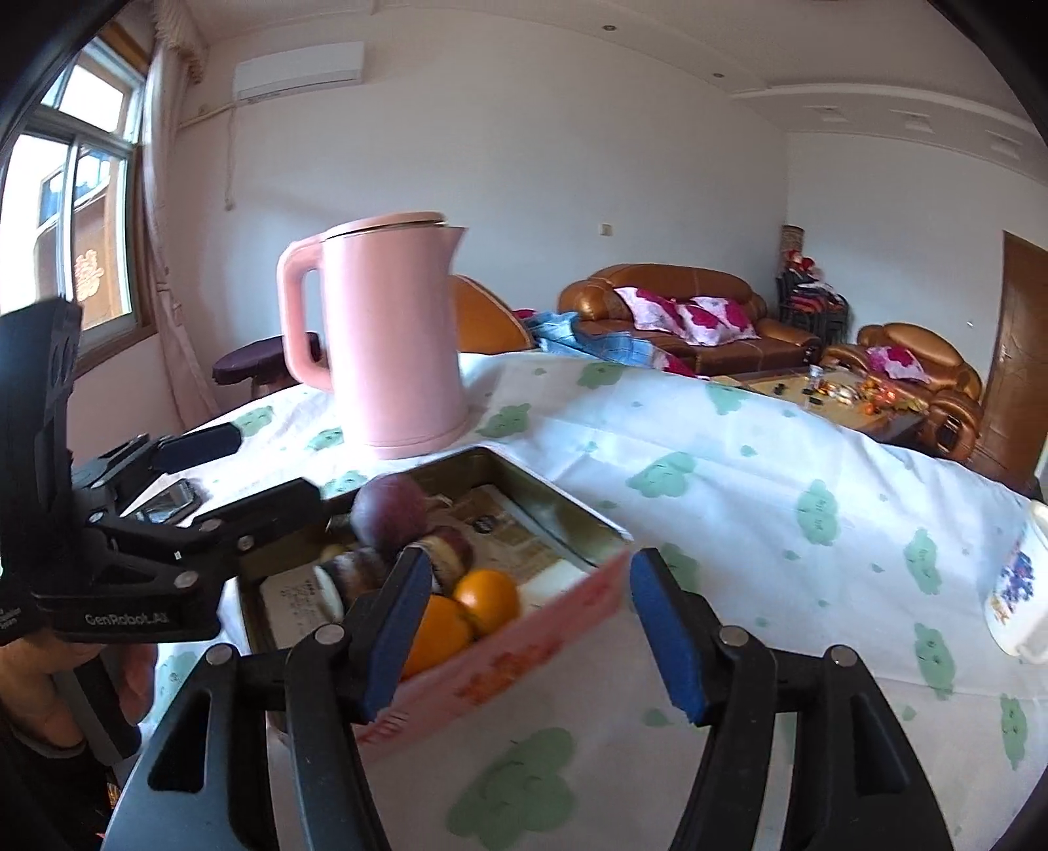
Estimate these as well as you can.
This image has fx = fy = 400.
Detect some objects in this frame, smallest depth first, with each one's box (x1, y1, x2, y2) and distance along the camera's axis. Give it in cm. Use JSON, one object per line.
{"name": "orange fruit", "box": [400, 594, 473, 680], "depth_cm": 14.7}
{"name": "orange fruit", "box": [453, 569, 521, 636], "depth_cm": 19.1}
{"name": "pink electric kettle", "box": [277, 212, 467, 459], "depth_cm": 34.8}
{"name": "brown leather armchair", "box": [451, 275, 535, 354], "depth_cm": 129.1}
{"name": "purple stool", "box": [212, 332, 323, 399], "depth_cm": 155.3}
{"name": "pink floral pillow", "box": [652, 349, 698, 378], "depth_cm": 156.7}
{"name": "pink floral pillow", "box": [615, 287, 684, 338], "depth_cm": 227.1}
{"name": "pink floral pillow", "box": [677, 303, 736, 346], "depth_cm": 236.8}
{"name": "brown leather sofa", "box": [557, 264, 821, 376], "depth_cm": 239.5}
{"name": "pink floral pillow", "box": [691, 297, 759, 340], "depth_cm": 260.3}

